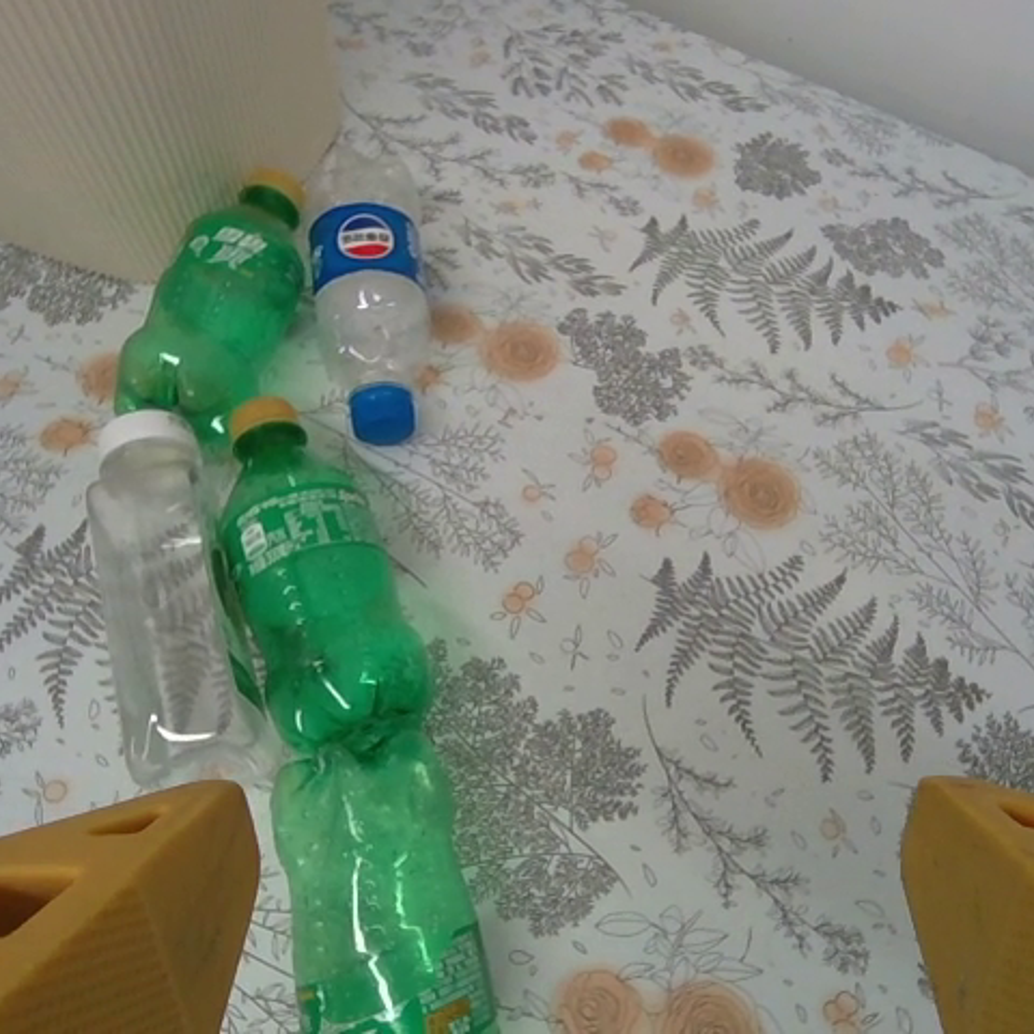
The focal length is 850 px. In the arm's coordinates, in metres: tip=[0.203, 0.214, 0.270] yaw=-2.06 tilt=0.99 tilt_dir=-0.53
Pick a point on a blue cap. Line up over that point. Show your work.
Blue cap: at (380, 408)
Where the gripper would land: (543, 958)
Error right in the image ≈ -0.080 m
Error up in the image ≈ 0.227 m
Image right, in the arm's axes = (cos(yaw), sin(yaw)) = (cos(-2.06), sin(-2.06)) = (-0.470, -0.883)
Image up, in the arm's axes = (-sin(yaw), cos(yaw)) = (0.883, -0.470)
Move = error right * image right + error up * image up = -0.080 * (-0.470, -0.883) + 0.227 * (0.883, -0.470) = (0.238, -0.036) m
New position = tip + move = (0.203, 0.214) + (0.238, -0.036) = (0.441, 0.178) m
Length of the move = sqrt(0.238^2 + (-0.036)^2) = 0.241 m
Lined up before moving (within 0.02 m)? 0.241 >= 0.02, so no
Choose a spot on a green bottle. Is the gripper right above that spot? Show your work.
Green bottle: at (225, 300)
Where the gripper would land: (543, 958)
Error right in the image ≈ -0.153 m
Error up in the image ≈ 0.268 m
Image right, in the arm's axes = (cos(yaw), sin(yaw)) = (cos(-2.06), sin(-2.06)) = (-0.470, -0.883)
Image up, in the arm's axes = (-sin(yaw), cos(yaw)) = (0.883, -0.470)
Move = error right * image right + error up * image up = -0.153 * (-0.470, -0.883) + 0.268 * (0.883, -0.470) = (0.309, 0.009) m
New position = tip + move = (0.203, 0.214) + (0.309, 0.009) = (0.512, 0.223) m
Length of the move = sqrt(0.309^2 + 0.009^2) = 0.309 m
Lined up (within 0.02 m)? 0.309 >= 0.02, so no
